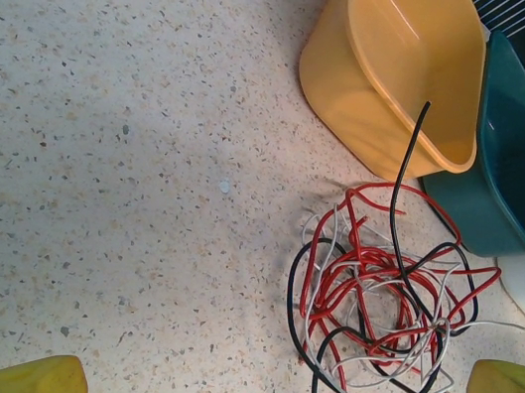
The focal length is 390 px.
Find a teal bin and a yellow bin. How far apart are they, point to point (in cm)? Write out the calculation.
Teal bin: at (500, 202), depth: about 31.9 cm
Yellow bin: at (379, 59), depth: about 37.7 cm
Gap in the image plane: about 16.9 cm
Depth gap = 37.7 - 31.9 = 5.8 cm
Straight-line distance = sqrt(gap in the image plane^2 + depth gap^2) = sqrt(16.9^2 + 5.8^2) = 17.9 cm
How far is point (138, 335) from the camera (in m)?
0.184
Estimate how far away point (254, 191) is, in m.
0.248
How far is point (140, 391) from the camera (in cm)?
17.9
